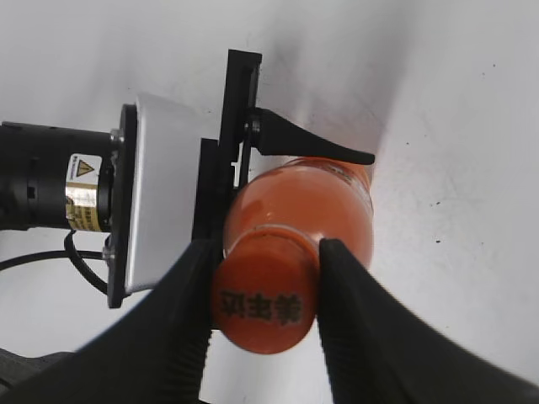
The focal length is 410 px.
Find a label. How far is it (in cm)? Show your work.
Location: (82, 168)
Opposite edges: (83, 155), (83, 229)
Size in pixels = 229 − 155 = 74 px
Actual size ≈ 3.9 cm
Depth = focal length × actual size ÷ size in pixels = 410 × 3.9 ÷ 74 = 21.6 cm
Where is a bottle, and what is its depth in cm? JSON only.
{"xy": [312, 199], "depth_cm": 15.1}
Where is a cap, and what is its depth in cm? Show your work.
Location: (264, 298)
Opposite edges: (265, 228), (265, 353)
Size in pixels = 353 − 228 = 125 px
Actual size ≈ 3.3 cm
Depth = focal length × actual size ÷ size in pixels = 410 × 3.3 ÷ 125 = 10.8 cm
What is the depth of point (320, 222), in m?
0.146
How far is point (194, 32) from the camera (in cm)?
35.2
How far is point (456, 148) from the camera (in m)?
0.314
